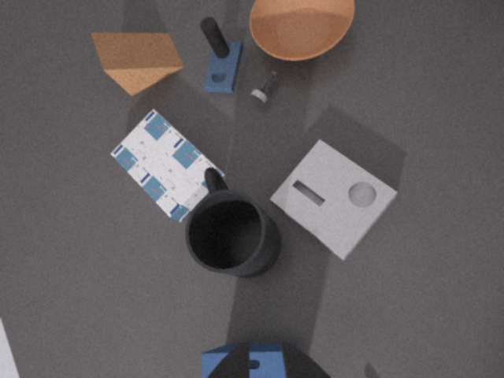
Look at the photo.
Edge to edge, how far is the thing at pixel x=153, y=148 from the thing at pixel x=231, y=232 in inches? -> 0.4
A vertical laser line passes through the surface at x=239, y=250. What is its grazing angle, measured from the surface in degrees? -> 90
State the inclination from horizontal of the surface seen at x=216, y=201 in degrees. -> 90
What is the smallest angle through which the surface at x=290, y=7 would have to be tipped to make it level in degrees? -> 34
